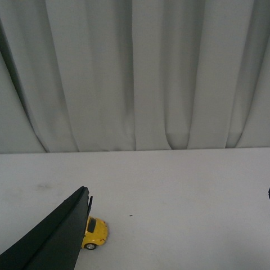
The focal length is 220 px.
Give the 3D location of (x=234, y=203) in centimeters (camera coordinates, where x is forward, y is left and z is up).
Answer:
(39.4, -18.3, -12.6)

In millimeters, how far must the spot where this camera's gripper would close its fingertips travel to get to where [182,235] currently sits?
291

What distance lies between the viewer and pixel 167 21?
365 millimetres

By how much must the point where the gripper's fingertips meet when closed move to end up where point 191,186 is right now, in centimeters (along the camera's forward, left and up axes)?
(34.3, -9.8, -8.0)

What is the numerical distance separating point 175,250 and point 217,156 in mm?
260

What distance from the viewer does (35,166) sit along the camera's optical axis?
1.763ft

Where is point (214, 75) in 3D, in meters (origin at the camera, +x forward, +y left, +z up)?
(0.398, -0.144, 0.109)

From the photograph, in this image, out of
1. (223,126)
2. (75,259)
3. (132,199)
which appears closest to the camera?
(75,259)

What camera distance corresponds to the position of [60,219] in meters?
0.080

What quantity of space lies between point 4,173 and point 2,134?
9.1 centimetres

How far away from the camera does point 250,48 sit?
0.388 metres

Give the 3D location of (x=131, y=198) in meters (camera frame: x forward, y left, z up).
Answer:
(0.427, 0.007, -0.122)

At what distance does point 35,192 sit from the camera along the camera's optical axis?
462 millimetres

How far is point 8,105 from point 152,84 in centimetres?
30.1

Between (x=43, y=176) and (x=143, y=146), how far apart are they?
23.3cm

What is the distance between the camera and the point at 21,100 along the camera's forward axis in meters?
0.489

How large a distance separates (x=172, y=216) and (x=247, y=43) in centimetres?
33.2

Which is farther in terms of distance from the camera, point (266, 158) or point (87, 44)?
point (266, 158)

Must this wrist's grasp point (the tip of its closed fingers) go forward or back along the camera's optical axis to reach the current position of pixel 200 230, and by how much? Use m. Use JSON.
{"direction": "forward", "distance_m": 0.255}

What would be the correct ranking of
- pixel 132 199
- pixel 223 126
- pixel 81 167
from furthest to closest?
1. pixel 81 167
2. pixel 223 126
3. pixel 132 199

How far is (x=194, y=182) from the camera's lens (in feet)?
1.478

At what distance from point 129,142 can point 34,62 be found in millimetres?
252

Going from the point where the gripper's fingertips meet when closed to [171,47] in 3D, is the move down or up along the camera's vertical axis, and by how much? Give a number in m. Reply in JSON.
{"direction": "up", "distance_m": 0.178}

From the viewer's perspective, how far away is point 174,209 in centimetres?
39.5

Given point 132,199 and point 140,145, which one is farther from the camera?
point 140,145

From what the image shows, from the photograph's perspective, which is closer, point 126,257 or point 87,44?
point 126,257

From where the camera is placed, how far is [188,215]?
38.3 centimetres
